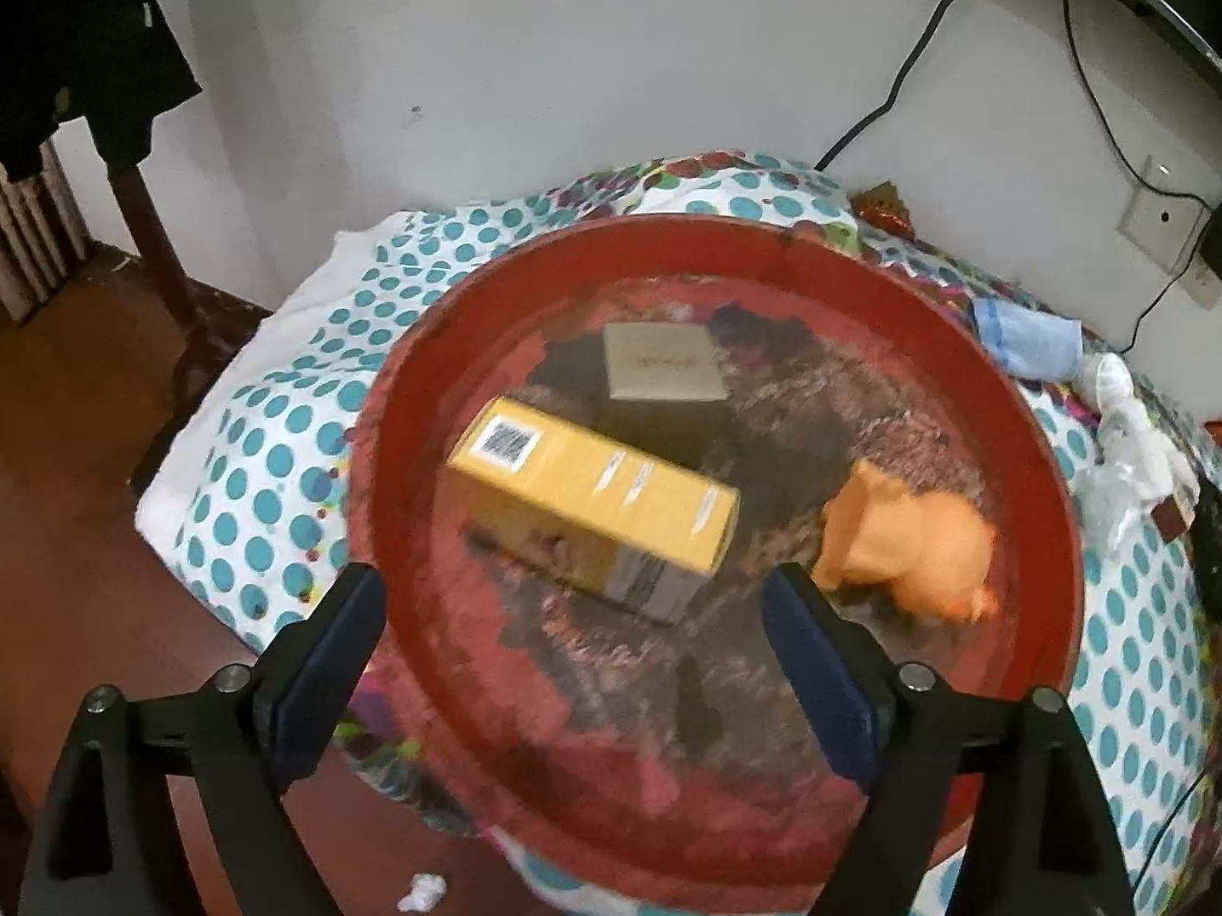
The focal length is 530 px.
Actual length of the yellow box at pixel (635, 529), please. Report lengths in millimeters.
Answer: 87 mm
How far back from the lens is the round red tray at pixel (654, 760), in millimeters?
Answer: 147 mm
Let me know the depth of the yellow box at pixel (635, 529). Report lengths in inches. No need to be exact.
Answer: 6 in
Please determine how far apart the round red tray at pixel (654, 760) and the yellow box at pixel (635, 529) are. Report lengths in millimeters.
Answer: 82 mm
